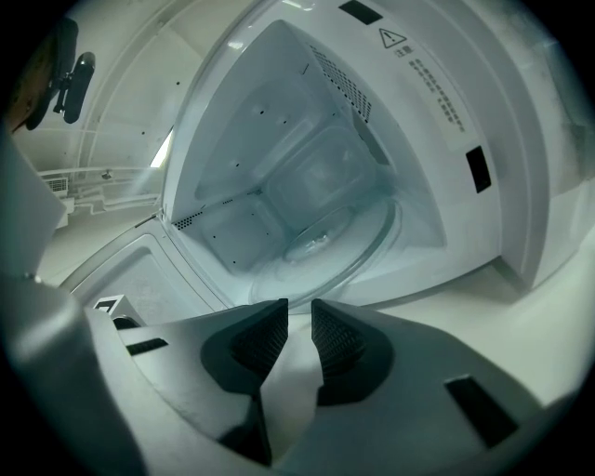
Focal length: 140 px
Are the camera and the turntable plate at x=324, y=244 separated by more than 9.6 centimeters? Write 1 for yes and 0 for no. 1
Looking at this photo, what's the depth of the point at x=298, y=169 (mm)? 327
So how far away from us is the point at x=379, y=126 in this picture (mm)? 76
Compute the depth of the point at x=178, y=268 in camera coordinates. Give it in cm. 17.7
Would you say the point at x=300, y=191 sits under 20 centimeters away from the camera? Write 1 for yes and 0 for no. 0
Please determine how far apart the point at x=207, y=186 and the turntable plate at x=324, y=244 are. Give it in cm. 21.3
